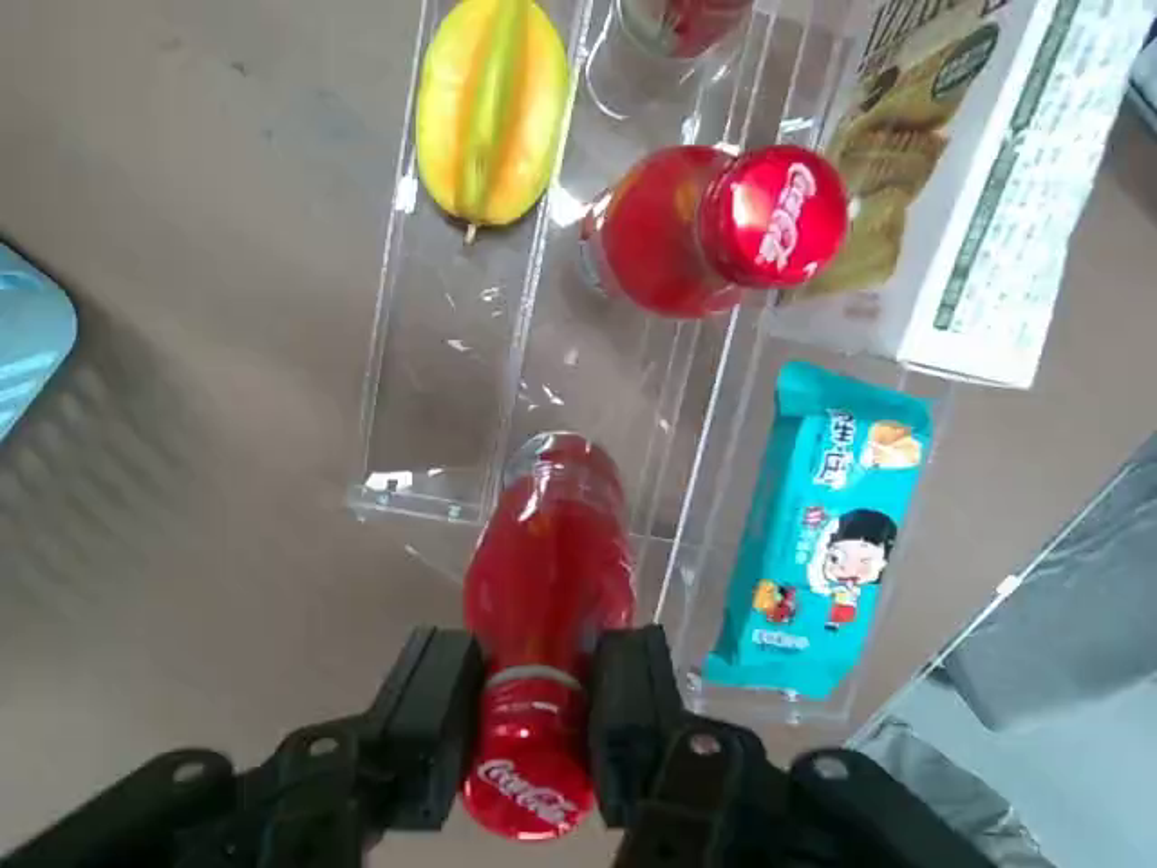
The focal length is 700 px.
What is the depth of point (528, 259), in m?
0.388
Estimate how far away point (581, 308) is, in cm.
39.7
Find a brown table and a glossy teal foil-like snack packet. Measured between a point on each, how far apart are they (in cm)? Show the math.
Brown table: pixel (163, 273), depth ≈ 36.9 cm
Glossy teal foil-like snack packet: pixel (807, 548), depth ≈ 23.7 cm
Offset across the image ≈ 32.5 cm
Depth offset = 36.9 − 23.7 = 13.2 cm
Straight-line distance = √(offset across the image² + depth offset²) = √(32.5² + 13.2²) = 35.1 cm
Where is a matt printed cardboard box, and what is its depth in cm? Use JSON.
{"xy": [986, 179], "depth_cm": 15.2}
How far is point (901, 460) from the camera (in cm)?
23.4
